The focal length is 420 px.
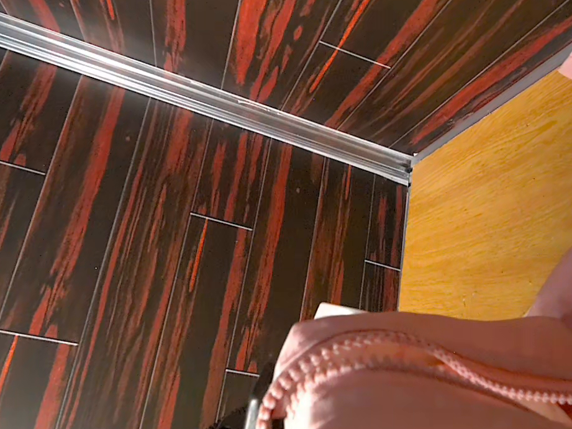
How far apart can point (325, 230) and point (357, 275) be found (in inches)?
4.00

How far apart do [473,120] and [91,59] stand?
630 mm

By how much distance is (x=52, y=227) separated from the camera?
2.185 feet

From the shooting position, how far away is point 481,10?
488 mm

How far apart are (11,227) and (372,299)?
2.013 ft

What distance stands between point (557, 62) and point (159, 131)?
60.7cm

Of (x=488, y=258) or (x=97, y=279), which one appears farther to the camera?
(x=97, y=279)

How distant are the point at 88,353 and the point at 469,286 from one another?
56.5 centimetres

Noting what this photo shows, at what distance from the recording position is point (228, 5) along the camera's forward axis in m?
0.561

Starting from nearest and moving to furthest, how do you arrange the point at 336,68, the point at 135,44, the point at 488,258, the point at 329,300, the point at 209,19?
the point at 488,258, the point at 209,19, the point at 336,68, the point at 135,44, the point at 329,300

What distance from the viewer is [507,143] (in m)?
0.553

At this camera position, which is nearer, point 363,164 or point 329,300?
point 329,300

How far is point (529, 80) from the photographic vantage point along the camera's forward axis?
0.546 m

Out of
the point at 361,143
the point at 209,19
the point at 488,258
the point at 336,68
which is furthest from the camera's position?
the point at 361,143

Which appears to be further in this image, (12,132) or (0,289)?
(12,132)

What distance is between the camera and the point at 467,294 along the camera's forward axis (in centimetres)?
55.2

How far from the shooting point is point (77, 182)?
693 millimetres

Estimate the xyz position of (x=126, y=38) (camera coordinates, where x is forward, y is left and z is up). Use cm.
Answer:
(67.7, 24.6, 25.4)

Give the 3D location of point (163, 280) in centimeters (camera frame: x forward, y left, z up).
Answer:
(69.1, 20.0, -10.5)

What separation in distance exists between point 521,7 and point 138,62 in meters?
0.577

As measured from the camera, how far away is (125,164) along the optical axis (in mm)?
721

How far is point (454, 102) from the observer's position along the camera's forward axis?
652 millimetres

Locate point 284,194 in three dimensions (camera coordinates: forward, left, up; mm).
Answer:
(788, 0, 34)
